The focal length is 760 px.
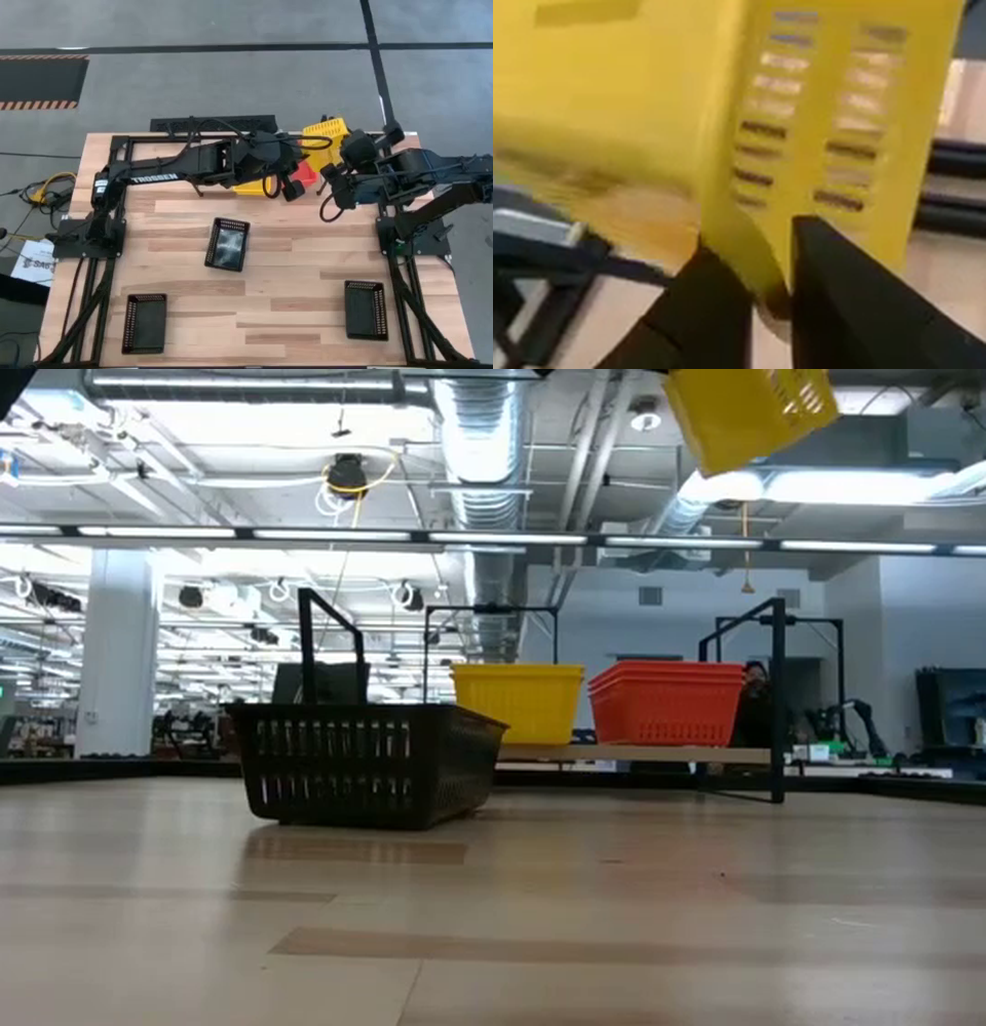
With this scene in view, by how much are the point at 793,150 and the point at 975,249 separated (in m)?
0.374

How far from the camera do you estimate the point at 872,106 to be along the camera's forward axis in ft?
0.677

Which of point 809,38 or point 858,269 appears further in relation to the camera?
point 809,38

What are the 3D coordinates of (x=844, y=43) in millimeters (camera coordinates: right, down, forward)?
(29, -40, 212)

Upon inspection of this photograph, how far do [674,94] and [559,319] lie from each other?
18.82 inches

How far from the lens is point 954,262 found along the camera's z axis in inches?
21.36

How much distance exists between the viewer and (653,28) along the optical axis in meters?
0.089

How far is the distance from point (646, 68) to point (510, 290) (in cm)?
38.8

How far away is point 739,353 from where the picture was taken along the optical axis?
0.070m

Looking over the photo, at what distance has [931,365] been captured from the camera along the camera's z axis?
6.7cm

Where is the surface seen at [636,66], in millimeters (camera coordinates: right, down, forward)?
(-12, -14, 89)

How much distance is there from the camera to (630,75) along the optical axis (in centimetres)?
8.9

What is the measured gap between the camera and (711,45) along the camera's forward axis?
0.084 meters

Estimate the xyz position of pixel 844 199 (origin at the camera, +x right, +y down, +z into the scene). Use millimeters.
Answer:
(27, 4, 203)

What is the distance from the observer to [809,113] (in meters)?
0.209

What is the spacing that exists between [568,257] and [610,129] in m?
0.304

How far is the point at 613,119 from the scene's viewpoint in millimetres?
87

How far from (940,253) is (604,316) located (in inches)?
9.65

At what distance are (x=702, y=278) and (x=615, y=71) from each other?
0.027 meters
